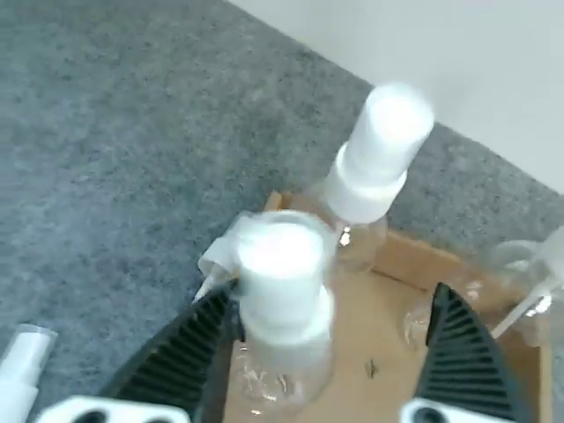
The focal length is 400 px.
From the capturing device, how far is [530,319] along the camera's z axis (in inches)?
6.12

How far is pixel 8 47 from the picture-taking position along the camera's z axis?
11.21 inches

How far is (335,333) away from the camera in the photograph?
21.9 centimetres

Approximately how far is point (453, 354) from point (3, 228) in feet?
0.770

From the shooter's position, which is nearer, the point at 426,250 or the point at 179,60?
the point at 426,250

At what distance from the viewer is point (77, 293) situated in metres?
0.209

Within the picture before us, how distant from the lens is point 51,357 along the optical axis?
19.3 centimetres

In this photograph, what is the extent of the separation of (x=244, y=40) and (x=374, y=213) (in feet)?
0.841

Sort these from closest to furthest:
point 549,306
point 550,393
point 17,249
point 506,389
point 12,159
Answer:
1. point 506,389
2. point 549,306
3. point 550,393
4. point 17,249
5. point 12,159

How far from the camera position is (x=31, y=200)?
9.05 inches

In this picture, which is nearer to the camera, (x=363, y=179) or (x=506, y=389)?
(x=506, y=389)

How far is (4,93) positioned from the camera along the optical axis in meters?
0.264

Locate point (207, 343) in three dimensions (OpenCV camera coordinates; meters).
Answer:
(-0.020, 0.030, 0.092)

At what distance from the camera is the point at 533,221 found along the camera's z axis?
283mm

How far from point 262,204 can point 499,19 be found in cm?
18.9

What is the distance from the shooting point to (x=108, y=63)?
292 mm

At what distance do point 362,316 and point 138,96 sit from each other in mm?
212

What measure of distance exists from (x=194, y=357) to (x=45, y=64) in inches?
11.12

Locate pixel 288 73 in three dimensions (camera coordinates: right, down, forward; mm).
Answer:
(-3, -111, 318)

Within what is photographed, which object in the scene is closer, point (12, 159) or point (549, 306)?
point (549, 306)

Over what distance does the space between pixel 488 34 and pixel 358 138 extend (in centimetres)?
21.0

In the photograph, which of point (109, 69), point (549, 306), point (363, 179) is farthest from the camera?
point (109, 69)

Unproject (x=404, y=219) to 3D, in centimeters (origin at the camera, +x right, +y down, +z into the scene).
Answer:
(7.5, 0.5, 26.6)
